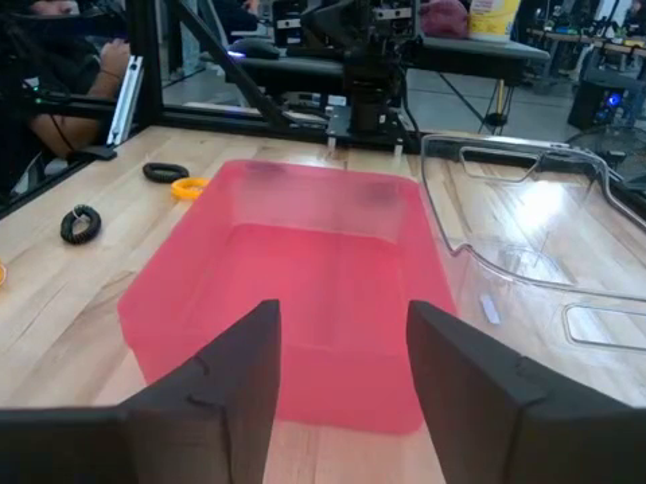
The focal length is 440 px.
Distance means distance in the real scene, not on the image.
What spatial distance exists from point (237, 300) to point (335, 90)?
784mm

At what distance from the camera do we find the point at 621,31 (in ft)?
14.046

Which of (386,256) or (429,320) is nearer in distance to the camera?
(429,320)

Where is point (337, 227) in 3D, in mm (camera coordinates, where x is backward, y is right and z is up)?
(-450, 14, 14)

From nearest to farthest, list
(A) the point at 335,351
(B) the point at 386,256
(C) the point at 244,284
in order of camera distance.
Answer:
(A) the point at 335,351
(C) the point at 244,284
(B) the point at 386,256

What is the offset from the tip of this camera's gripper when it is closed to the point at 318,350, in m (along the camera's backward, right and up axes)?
(-0.108, -0.009, -0.035)

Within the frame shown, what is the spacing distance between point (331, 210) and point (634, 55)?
191.57 inches

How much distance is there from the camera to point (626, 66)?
421.5 centimetres

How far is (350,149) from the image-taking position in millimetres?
702

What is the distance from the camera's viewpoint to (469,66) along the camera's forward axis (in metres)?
0.956

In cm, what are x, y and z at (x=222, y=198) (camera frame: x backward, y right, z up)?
(-40.9, -9.6, 4.1)

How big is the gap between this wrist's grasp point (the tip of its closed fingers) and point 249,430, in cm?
4.6

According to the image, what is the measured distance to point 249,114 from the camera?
752 mm

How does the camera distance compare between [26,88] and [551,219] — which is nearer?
[551,219]

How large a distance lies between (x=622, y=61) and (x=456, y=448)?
17.542ft

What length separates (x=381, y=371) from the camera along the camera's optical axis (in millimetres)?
223

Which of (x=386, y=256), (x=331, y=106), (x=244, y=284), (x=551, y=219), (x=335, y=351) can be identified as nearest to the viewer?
(x=335, y=351)

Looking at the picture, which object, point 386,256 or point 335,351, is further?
point 386,256

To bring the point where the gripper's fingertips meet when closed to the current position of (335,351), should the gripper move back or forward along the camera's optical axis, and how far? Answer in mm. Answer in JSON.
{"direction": "forward", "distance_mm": 108}

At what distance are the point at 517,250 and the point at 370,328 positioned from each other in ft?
0.715

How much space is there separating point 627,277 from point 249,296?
0.372 metres

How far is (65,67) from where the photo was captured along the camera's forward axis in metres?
1.197

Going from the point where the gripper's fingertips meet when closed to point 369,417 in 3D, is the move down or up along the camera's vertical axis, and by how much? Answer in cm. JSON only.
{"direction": "down", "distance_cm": 8.1}

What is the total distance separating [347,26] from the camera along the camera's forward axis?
1.611 feet

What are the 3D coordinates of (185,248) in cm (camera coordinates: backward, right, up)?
(-31.3, -10.1, -0.4)

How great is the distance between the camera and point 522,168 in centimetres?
70.3

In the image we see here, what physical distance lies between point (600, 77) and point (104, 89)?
4.442 metres
